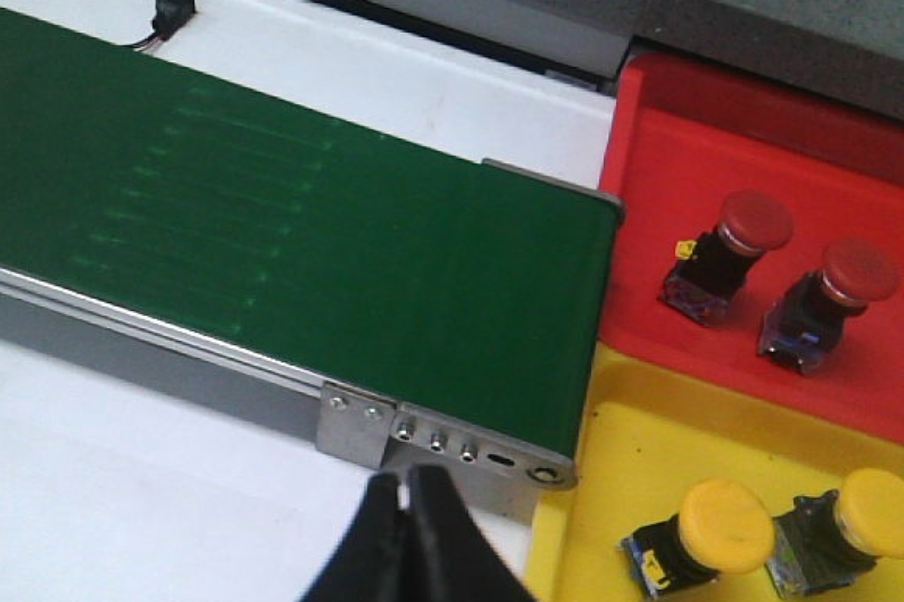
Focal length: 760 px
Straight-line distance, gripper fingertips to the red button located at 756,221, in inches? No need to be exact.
Close to 13 in.
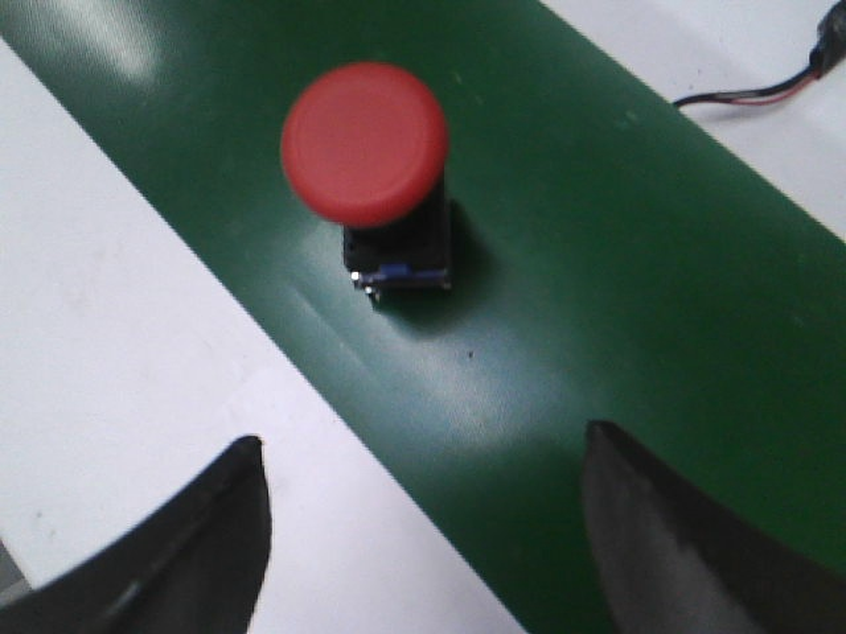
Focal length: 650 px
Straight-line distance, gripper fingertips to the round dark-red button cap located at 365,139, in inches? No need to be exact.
Close to 3 in.
